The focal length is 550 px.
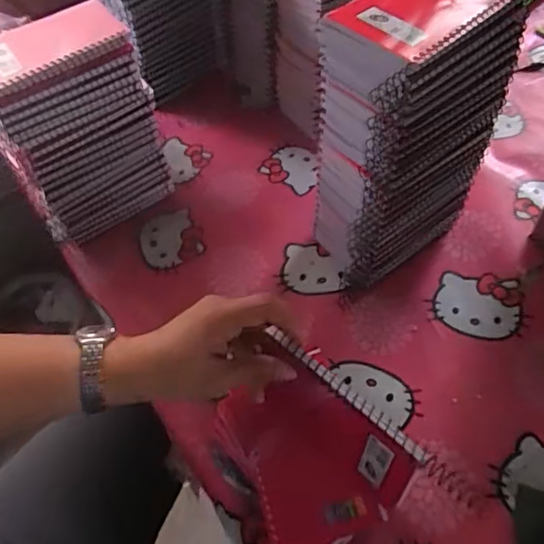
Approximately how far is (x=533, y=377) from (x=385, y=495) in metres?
0.189

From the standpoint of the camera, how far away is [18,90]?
1.452ft

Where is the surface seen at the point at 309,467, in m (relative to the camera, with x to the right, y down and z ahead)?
(0.027, 0.144, 0.449)

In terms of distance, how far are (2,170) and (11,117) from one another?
2.833 feet

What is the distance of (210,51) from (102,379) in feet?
1.806

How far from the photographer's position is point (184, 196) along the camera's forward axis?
0.653 meters

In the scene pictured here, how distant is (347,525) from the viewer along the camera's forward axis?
16.77 inches

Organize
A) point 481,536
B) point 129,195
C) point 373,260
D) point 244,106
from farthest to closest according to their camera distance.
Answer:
point 244,106, point 129,195, point 373,260, point 481,536

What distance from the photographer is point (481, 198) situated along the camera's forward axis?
0.610m

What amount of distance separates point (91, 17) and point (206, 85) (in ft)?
0.923

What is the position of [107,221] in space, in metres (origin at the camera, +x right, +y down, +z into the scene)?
(-0.190, -0.062, 0.618)

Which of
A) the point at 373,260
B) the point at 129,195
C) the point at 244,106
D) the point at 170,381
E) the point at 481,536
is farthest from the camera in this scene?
the point at 244,106

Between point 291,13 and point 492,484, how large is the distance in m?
0.500

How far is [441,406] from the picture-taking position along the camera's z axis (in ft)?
1.683

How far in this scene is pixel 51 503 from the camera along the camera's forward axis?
54.3cm

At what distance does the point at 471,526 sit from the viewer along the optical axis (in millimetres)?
461

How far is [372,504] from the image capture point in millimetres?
429

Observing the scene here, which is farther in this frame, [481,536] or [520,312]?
[520,312]

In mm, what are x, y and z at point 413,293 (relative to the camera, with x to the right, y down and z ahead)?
(142, 16, 573)

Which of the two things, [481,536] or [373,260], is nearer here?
[481,536]

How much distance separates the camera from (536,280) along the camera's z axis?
56.6cm

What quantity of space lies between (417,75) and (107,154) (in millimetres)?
332

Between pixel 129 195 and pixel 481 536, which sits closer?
pixel 481 536
